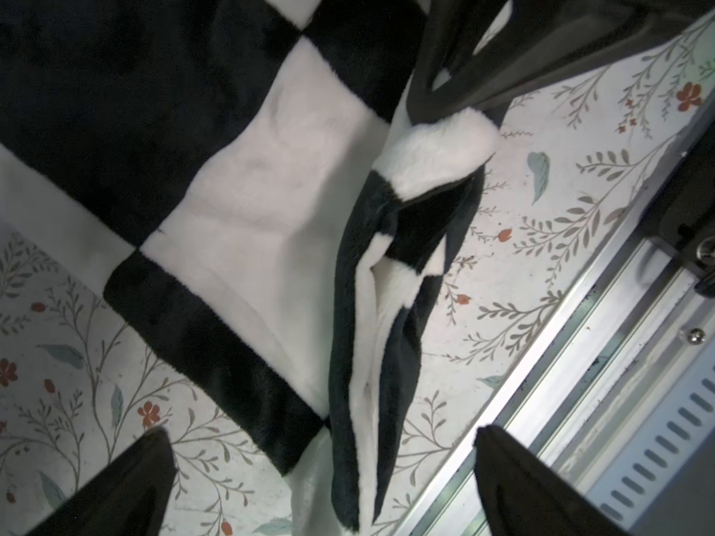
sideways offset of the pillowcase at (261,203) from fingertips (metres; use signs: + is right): -0.033
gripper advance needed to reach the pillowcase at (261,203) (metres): 0.115
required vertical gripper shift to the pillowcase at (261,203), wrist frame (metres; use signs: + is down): -0.034
